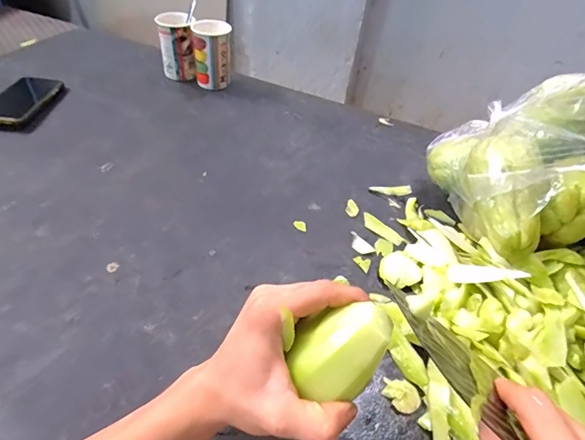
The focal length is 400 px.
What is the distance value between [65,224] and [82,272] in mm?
90

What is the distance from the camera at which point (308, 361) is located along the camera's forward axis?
251 mm

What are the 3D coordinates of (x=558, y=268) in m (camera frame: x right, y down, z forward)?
(0.289, 0.052, 0.432)

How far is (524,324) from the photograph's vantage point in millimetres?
391

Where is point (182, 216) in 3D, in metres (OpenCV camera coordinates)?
(-0.151, -0.005, 0.547)

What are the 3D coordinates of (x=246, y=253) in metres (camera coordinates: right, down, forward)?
(-0.058, 0.043, 0.506)

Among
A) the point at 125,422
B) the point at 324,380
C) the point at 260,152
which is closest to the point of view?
the point at 324,380

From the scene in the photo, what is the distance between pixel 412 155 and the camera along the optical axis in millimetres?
703

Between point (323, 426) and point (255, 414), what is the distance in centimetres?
4.4

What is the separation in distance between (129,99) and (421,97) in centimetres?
101.4

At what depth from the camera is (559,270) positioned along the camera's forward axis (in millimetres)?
429

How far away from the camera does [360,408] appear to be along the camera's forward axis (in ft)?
1.220

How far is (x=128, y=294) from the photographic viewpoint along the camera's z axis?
1.461ft

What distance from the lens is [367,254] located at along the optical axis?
518mm

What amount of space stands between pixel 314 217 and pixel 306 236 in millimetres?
41

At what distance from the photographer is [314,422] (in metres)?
0.231

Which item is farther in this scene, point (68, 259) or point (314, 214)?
point (314, 214)

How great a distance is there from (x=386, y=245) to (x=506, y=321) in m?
0.174

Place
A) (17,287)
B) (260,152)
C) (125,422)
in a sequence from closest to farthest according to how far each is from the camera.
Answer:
1. (125,422)
2. (17,287)
3. (260,152)

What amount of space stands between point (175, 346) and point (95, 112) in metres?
0.522

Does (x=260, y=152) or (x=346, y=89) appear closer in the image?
(x=260, y=152)

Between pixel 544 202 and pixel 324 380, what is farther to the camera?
pixel 544 202

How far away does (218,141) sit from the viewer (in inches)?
26.81
